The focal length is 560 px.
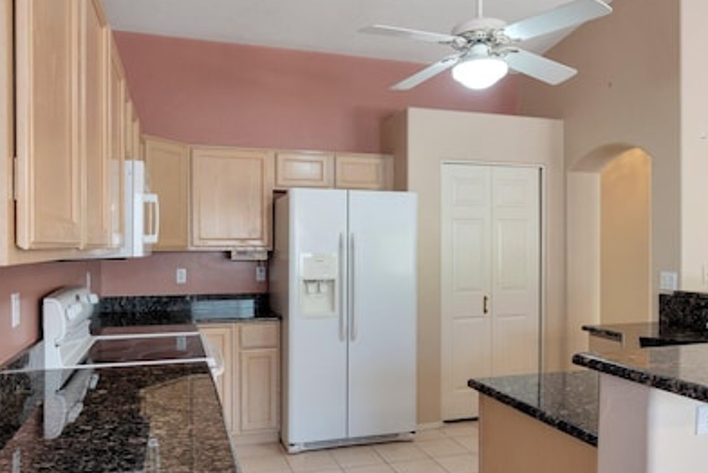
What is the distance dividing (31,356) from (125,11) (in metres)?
2.79

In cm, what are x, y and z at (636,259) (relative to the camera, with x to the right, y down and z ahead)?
(233, 19, 460)

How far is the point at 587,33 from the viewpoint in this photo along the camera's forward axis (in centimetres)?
428

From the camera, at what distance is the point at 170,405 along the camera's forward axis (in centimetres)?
178

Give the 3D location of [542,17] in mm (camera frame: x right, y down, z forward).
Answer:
(752, -871, 2260)

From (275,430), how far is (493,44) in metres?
2.98

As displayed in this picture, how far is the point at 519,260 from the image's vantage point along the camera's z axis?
15.0 ft

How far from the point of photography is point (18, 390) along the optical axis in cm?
188

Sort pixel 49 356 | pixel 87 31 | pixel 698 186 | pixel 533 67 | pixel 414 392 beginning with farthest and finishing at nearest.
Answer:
pixel 414 392 → pixel 698 186 → pixel 533 67 → pixel 49 356 → pixel 87 31

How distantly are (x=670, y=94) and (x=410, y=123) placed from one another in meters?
1.71

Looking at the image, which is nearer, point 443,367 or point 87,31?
point 87,31

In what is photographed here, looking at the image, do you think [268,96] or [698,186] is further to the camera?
[268,96]

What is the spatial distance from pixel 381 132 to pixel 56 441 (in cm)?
379

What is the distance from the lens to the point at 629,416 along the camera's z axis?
49.0 inches

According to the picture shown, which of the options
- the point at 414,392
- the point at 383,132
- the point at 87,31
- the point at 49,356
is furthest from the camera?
the point at 383,132

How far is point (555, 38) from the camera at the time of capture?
4.69m

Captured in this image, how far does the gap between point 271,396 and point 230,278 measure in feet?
3.32

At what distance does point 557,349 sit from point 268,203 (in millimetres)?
2646

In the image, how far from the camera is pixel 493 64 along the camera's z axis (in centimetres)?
249

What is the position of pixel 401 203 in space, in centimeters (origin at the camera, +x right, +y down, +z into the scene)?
(34, -24, 404)

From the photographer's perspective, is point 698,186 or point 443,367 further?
point 443,367

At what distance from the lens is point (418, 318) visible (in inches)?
167

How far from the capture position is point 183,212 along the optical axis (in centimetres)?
400
